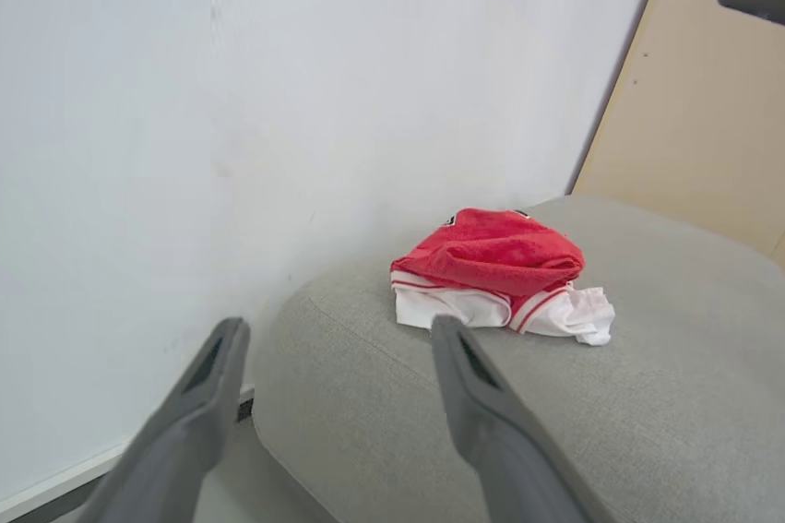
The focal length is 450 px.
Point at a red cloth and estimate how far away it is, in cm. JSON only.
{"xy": [494, 251], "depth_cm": 43.7}
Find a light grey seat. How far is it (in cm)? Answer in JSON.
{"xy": [671, 408], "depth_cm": 39.3}
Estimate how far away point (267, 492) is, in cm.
65.1
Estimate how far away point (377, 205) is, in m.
0.790
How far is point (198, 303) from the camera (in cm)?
60.2
